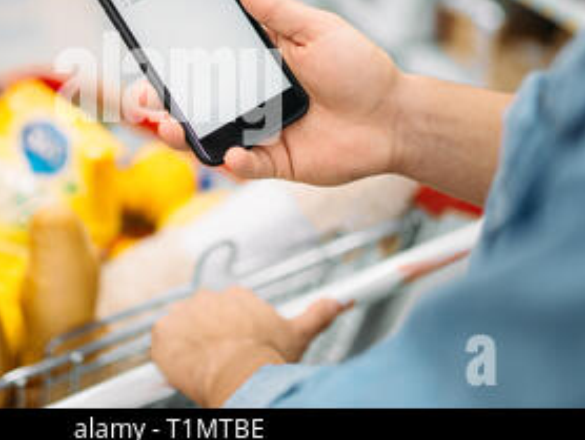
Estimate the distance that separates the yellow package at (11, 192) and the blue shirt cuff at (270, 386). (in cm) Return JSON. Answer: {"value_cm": 47.6}
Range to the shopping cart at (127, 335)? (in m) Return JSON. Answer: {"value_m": 1.136}
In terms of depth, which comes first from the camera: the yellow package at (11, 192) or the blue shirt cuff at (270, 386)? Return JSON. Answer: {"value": "blue shirt cuff"}
